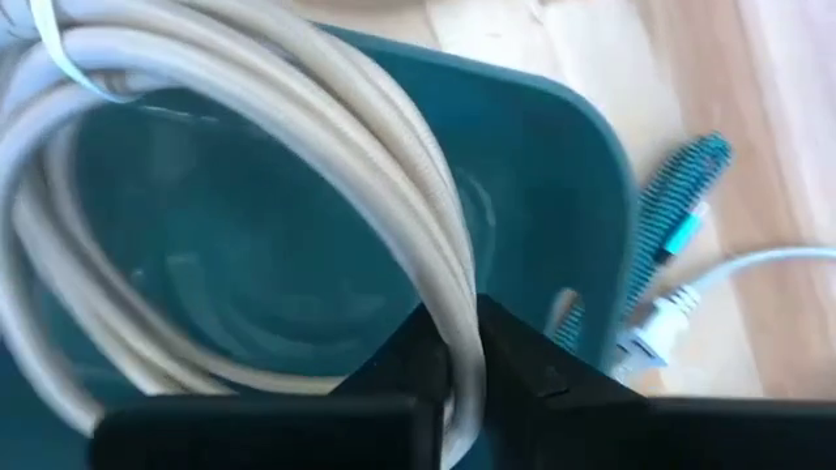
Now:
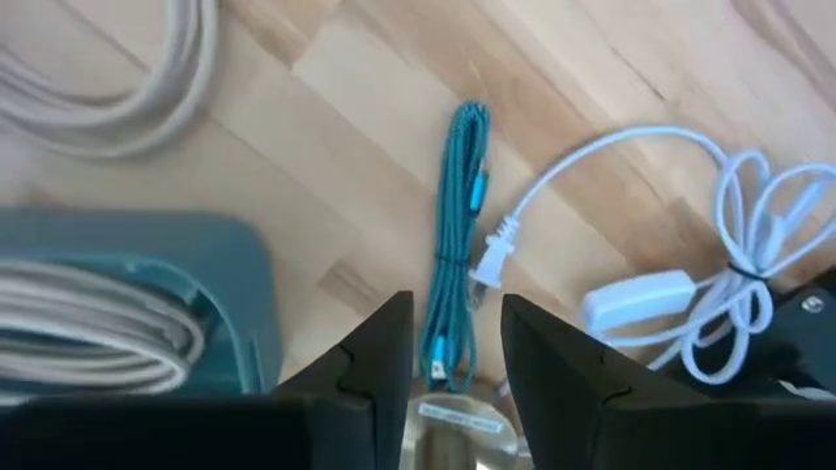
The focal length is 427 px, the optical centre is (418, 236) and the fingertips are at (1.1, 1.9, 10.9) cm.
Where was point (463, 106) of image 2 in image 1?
[706, 135]
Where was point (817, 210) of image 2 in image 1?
out of view
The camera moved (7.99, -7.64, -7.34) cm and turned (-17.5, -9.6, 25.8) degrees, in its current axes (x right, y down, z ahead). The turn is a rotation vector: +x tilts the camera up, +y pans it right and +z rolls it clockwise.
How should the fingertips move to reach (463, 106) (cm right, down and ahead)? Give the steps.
Match in image 1: (706, 135)
Lens distortion: small
Without the rotation = (706, 135) rotated by (17.5, 9.6, -25.8) degrees = (760, -232)
Disparity in y = -232 − 106 = -338 px
Pixels from centre = -232 − 236 = -468 px
Depth = (focal length × move down − pixels from centre × move ahead) / disparity = (427 × (-7.64) − (-468) × (-7.34)) / (-338) = (-3262.28 − 3435.12) / (-338) = -6697.4 / (-338) = 19.8 cm
Right of the camera = (x − centre x) × depth / focal length = (463 − 418) × 19.8 / 427 = 2.1 cm
Down from the camera = (y − centre y) × depth / focal length = (106 − 236) × 19.8 / 427 = -6.0 cm
Offset = (right, down, depth) − fingertips = (2.1, -6.0, 19.8) − (1.1, 1.9, 10.9) = (1.0, -7.9, 8.9) cm
Between the fingers? no
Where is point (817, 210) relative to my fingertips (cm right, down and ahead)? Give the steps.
Match in image 1: out of view, so can't triangulate
Estimated depth ≈ 22.1 cm
Right of the camera ≈ 20.9 cm
Down from the camera ≈ -1.4 cm
Offset = (right, down, depth) − fingertips = (20.9, -1.4, 22.1) − (1.1, 1.9, 10.9) = (19.8, -3.3, 11.2) cm
Between the fingers? no
